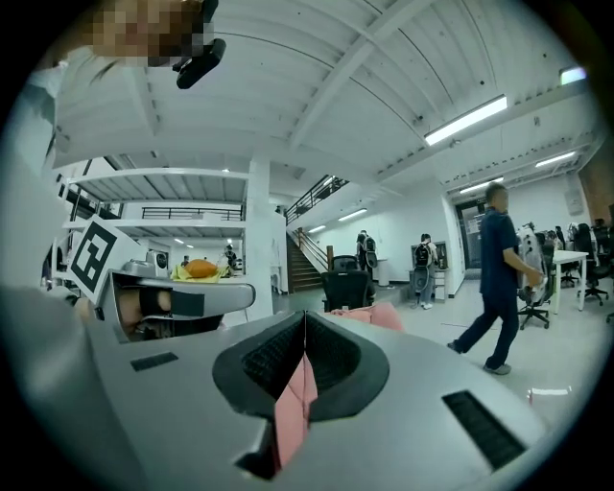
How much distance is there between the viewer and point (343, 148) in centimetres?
213.1

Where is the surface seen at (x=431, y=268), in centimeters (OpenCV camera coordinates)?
(241.4, 50.7, 233.5)

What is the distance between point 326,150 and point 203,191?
77.04 inches

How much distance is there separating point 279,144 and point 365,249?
3.039 m

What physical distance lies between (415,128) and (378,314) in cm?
260.9

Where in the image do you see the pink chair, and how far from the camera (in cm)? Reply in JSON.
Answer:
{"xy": [371, 315], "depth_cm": 68.9}

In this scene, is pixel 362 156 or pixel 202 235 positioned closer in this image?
pixel 202 235

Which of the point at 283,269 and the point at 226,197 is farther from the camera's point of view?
the point at 283,269

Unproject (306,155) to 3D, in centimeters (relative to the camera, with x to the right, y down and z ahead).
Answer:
(-4.3, -138.7, 210.4)

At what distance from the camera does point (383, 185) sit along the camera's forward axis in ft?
10.210

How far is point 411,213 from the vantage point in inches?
127.47

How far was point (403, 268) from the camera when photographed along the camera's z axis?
132.91 inches

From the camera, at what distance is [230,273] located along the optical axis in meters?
0.998

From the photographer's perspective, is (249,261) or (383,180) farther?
(383,180)

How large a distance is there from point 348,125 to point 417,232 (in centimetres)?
292.4

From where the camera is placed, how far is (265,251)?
5.027 feet

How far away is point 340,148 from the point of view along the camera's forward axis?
2135mm

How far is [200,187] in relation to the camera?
3.779ft
